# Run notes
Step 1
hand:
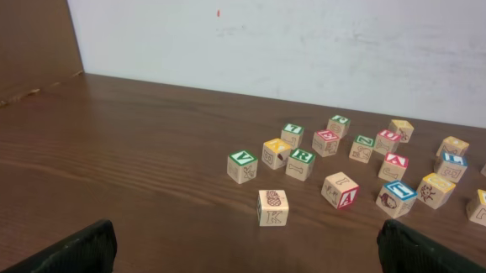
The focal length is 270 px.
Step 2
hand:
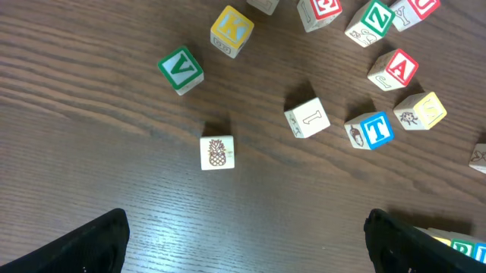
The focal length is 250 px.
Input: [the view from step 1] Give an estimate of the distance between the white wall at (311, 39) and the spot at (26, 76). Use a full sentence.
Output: Measured point to point, the white wall at (311, 39) and the spot at (26, 76) are 23.0 in apart.
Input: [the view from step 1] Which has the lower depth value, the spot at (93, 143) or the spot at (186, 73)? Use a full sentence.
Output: Looking at the spot at (93, 143) and the spot at (186, 73), the camera sits closer to the spot at (93, 143).
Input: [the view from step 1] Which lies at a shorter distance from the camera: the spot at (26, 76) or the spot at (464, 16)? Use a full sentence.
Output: Of the spot at (26, 76) and the spot at (464, 16), the shallower in depth is the spot at (464, 16).
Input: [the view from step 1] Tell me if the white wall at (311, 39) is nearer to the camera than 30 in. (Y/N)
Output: Y
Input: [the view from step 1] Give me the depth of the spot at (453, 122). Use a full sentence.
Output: The depth of the spot at (453, 122) is 22.5 in.
